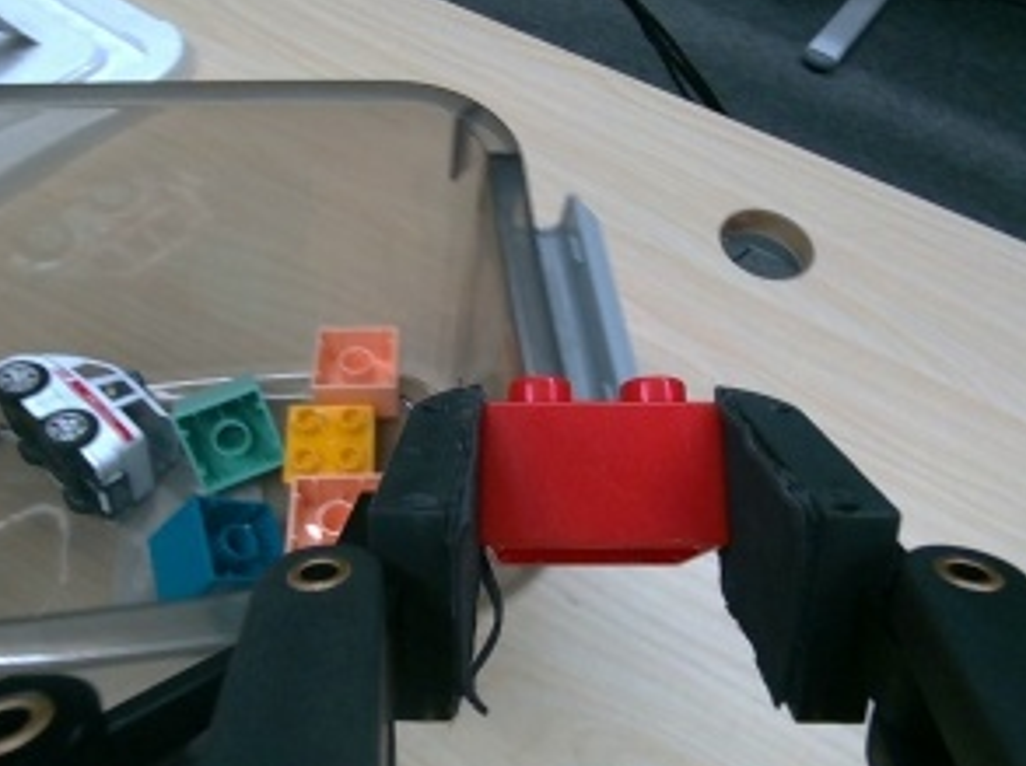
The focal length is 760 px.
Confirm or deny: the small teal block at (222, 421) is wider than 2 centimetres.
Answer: Yes.
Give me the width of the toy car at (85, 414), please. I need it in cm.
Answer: 5.2 centimetres.
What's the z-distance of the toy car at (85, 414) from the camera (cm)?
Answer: 25.2 centimetres.
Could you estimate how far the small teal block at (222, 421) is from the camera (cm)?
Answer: 27.7 centimetres.
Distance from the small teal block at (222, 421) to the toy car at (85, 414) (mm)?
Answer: 44 millimetres.
